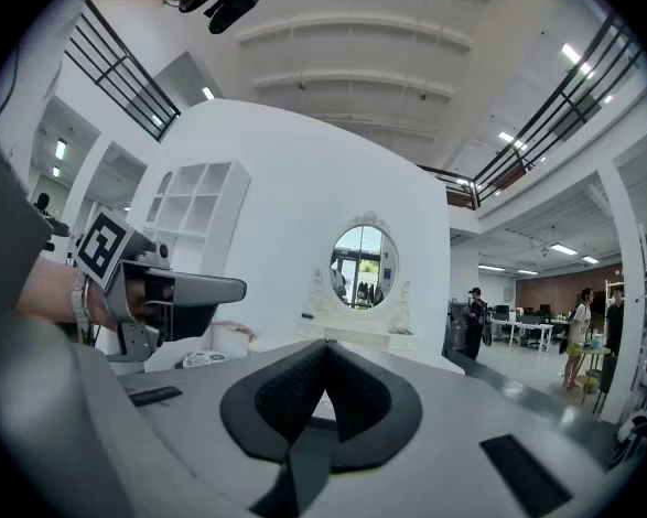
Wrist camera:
What's the extra depth of the spot at pixel (x=441, y=152) beyond the spot at pixel (x=438, y=187)?
=> Approx. 8.6 feet.
Checking: how far is the spot at pixel (x=417, y=108) from the spot at pixel (x=388, y=289)?
=> Approx. 17.5 feet.
Is the spot at pixel (x=417, y=108) at a shallower depth than the spot at pixel (x=388, y=289)? (Y/N)
=> N.
what depth is the spot at pixel (x=453, y=170) at
=> Approx. 12.1 feet.
I'm checking: the spot at pixel (x=262, y=192) further than 6 feet from the camera? (Y/N)
=> N.
how far is it the spot at pixel (x=431, y=125) to the spot at pixel (x=453, y=170)
=> Approx. 5.1 feet.
Determine the distance from the spot at pixel (x=262, y=192) to the spot at pixel (x=441, y=152).
=> Approx. 17.6 feet.
